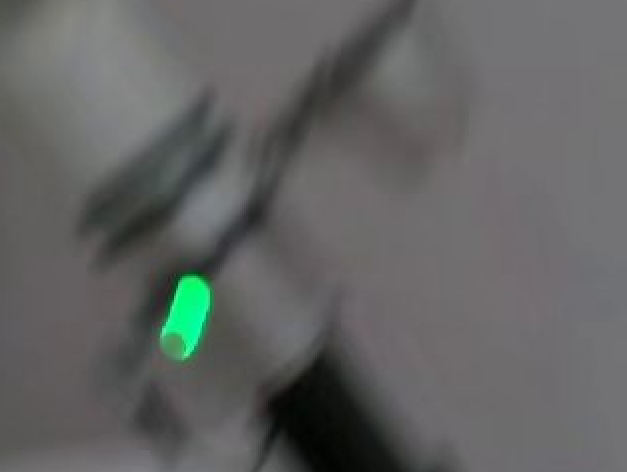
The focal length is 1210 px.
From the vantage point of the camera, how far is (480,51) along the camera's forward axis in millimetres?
653

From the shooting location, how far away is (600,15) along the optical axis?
59.7cm

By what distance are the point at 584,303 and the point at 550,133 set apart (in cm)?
8.7

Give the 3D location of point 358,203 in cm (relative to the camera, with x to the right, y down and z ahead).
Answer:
(2.7, -2.0, 73.3)

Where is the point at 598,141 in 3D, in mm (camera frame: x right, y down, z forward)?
(139, -47, 606)

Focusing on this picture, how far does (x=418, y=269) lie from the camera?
70.5 cm

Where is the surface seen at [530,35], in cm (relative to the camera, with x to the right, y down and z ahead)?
(11.1, -10.4, 62.8)

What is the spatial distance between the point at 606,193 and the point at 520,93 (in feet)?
0.231

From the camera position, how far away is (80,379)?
1073 mm

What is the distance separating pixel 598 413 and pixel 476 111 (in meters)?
0.168

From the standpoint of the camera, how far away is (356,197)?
734 millimetres

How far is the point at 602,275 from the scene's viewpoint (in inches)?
24.16

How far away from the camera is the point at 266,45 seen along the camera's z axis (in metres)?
0.784

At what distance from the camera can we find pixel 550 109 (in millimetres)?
624

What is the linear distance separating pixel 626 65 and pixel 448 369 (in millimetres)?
203

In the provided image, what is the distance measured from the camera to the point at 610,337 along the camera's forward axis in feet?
2.012
